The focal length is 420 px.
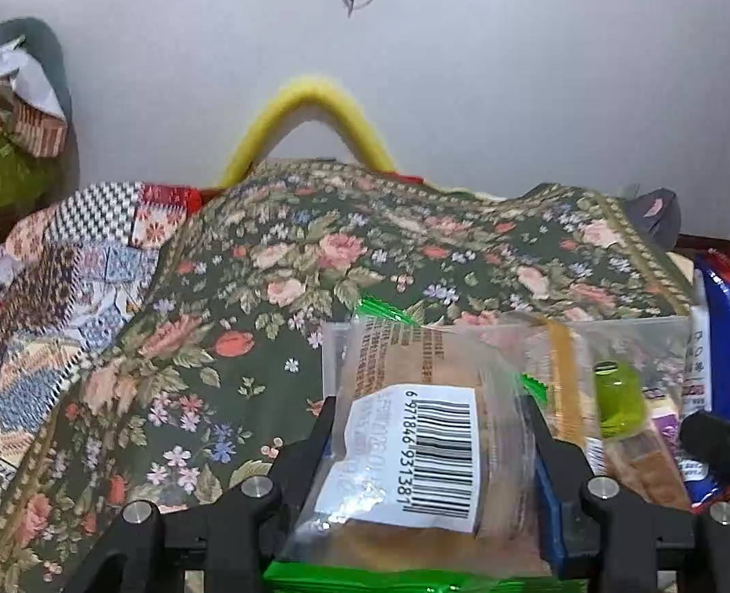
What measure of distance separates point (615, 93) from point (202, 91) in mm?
1408

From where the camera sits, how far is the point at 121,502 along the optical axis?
0.19 m

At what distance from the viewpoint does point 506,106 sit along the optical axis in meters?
1.24

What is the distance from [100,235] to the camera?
2.247 ft

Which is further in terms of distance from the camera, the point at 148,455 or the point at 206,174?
the point at 206,174

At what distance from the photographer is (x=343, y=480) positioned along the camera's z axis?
7.7 cm

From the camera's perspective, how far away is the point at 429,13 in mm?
1043

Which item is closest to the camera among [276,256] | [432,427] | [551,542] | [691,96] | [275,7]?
[551,542]

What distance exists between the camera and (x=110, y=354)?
332mm

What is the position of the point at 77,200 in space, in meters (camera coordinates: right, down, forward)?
(-0.599, -0.191, 0.701)

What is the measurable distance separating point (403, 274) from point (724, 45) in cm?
177.7

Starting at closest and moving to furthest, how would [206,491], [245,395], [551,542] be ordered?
[551,542], [206,491], [245,395]

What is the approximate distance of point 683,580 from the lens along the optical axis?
0.05 metres

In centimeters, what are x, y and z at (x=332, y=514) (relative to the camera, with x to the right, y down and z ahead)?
(-0.7, 4.0, 7.1)

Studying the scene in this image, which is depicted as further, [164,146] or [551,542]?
[164,146]

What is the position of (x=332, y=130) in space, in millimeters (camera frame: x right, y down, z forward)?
(-118, -528, 1280)

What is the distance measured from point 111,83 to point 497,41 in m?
1.27

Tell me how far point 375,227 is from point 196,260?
0.20m

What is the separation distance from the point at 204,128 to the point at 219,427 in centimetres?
125.5

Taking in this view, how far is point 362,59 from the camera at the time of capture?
113.9 centimetres

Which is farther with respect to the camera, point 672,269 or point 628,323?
point 672,269

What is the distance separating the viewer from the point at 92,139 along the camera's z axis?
119.7 centimetres

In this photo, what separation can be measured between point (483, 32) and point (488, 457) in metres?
1.35
